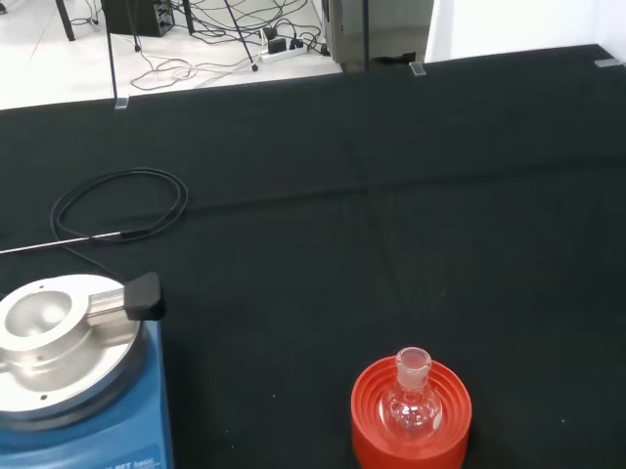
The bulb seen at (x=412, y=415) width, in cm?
Roughly 4.2 centimeters.
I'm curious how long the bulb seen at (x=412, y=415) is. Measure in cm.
I'd say 7.1 centimeters.
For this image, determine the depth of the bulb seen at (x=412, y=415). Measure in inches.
18.1 inches.
